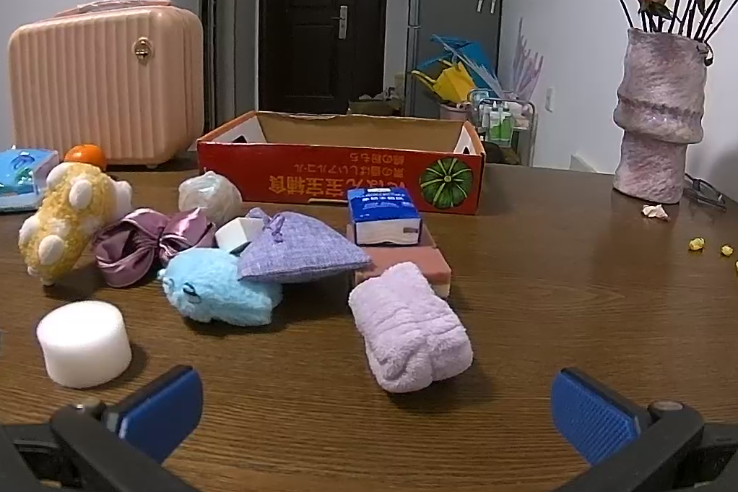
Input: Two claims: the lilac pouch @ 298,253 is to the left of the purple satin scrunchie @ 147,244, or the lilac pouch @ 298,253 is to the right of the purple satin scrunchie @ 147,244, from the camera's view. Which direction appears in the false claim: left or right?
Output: left
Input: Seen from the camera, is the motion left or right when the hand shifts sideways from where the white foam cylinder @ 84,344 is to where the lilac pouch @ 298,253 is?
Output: right
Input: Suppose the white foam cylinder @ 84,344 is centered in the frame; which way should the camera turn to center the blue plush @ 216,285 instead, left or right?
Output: right
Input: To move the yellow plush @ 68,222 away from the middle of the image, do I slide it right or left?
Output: left
